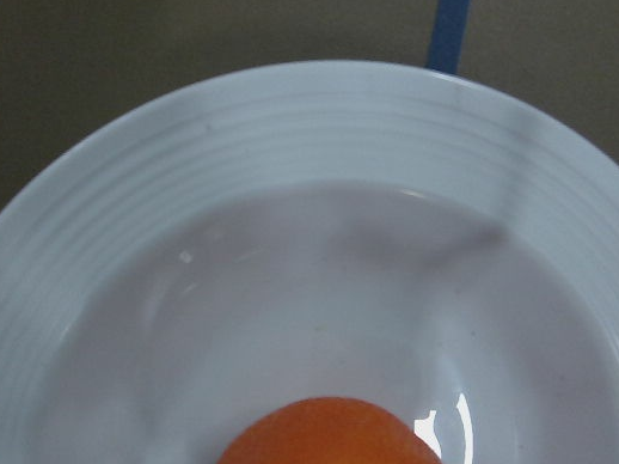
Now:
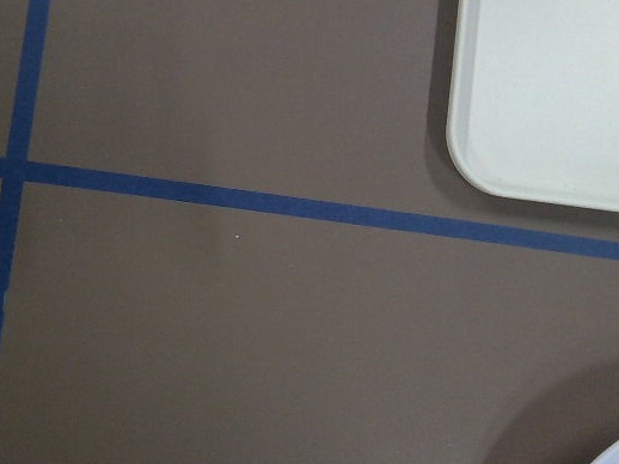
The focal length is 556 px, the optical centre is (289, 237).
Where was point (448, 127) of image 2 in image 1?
out of view
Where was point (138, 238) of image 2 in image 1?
out of view
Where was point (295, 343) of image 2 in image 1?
out of view
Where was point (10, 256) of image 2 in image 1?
out of view
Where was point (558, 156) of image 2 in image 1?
out of view
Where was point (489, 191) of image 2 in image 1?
out of view
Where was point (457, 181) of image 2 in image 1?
out of view
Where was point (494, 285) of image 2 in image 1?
out of view
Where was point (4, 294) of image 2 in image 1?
out of view
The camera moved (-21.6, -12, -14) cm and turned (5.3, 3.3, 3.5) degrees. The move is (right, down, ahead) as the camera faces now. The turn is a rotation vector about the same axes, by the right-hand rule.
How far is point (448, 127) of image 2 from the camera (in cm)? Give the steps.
Same point in image 1: out of view, so can't triangulate
Depth by eye ≈ 28.8 cm
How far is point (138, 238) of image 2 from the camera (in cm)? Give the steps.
Same point in image 1: out of view, so can't triangulate
Depth by eye ≈ 27.8 cm
